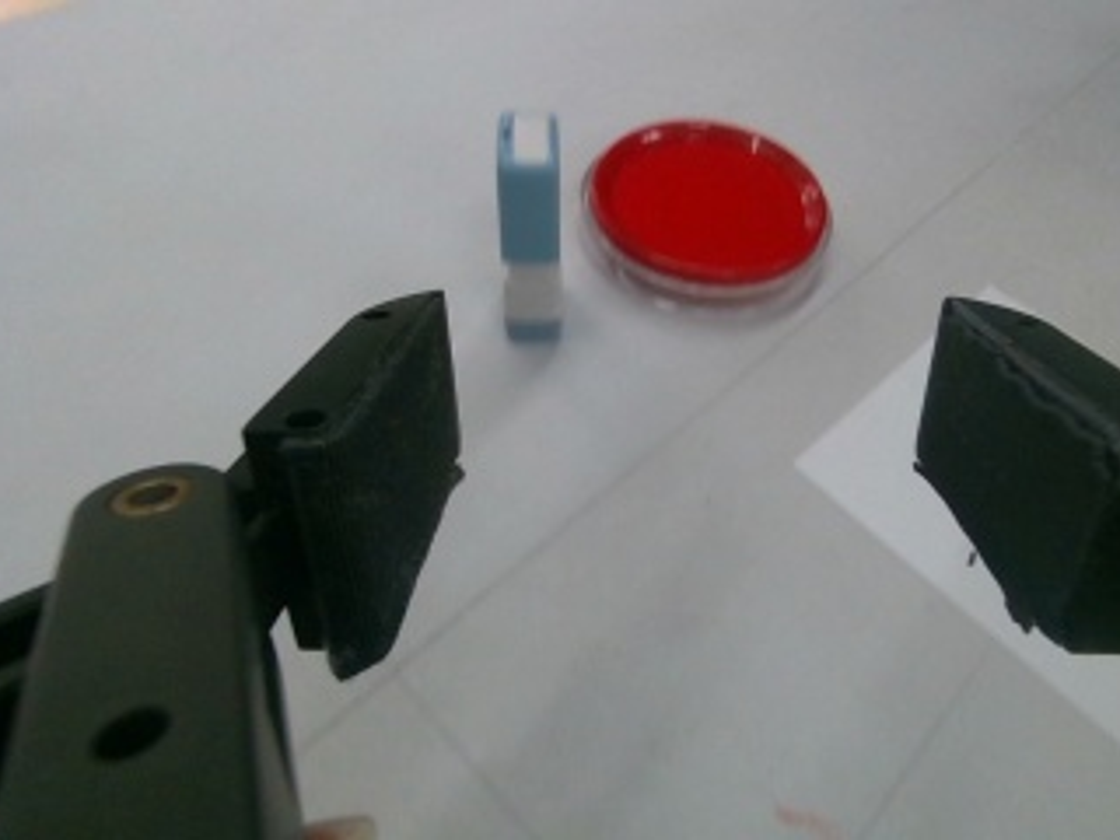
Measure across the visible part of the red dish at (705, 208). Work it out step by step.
Actual size ~ 7.4 cm
Edges: (588, 186), (824, 220)
Apparent size = sqrt((824 - 588)**2 + (220 - 186)**2) = 238 px
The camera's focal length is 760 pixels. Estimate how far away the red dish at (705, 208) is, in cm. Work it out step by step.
Distance from the camera = focal length * actual size / apparent size = 760 * 7.4 / 238 = 23.6 cm
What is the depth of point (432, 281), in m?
0.225
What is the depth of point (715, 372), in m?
0.217
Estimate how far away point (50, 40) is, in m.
0.269
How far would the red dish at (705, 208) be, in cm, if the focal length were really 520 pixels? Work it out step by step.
Distance from the camera = focal length * actual size / apparent size = 520 * 7.4 / 238 = 16.2 cm
